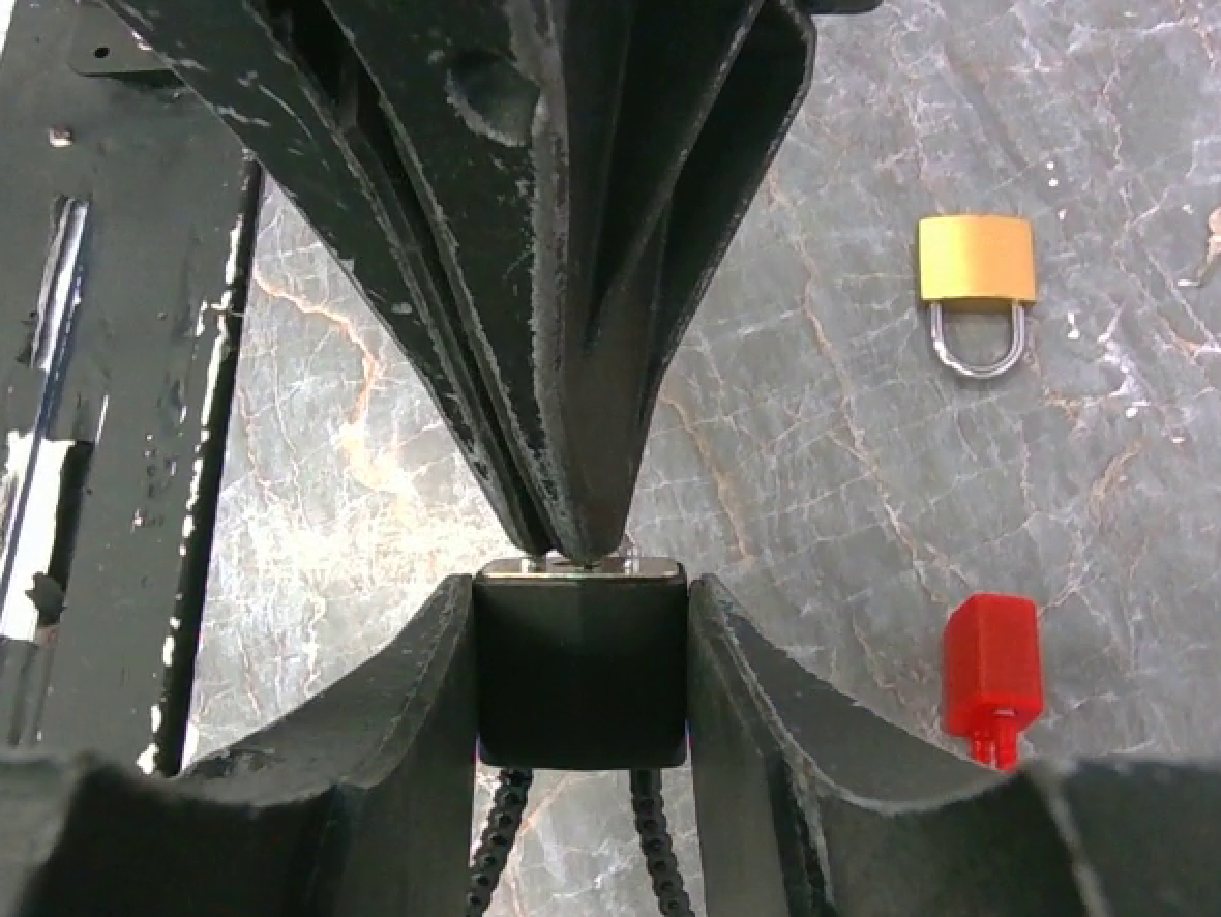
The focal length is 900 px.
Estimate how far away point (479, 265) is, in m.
0.094
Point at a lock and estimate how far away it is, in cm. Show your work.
Pixel: (977, 249)
Endpoints: (977, 216), (977, 377)
Apparent size = 377 - 216 = 161 px
Physical size ≈ 5.4 cm
Depth = focal length × physical size / apparent size = 900 × 5.4 / 161 = 30.2 cm
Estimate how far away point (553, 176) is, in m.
0.080
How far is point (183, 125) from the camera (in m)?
0.350
